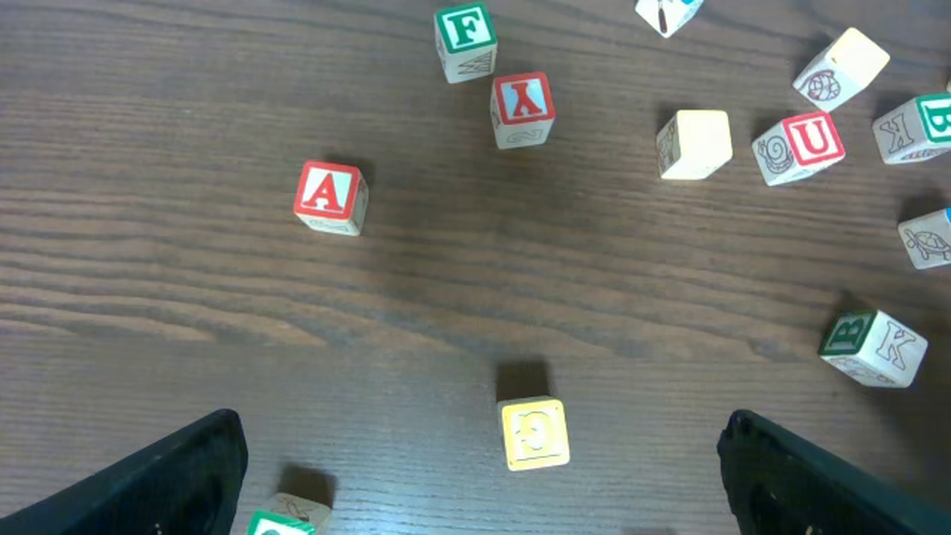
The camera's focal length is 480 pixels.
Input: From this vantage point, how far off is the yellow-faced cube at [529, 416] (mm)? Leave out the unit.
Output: 232
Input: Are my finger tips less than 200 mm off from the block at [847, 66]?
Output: no
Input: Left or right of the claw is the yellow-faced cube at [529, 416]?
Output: right
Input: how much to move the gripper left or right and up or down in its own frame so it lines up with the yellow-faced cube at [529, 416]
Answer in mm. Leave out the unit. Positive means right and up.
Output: 25, -95
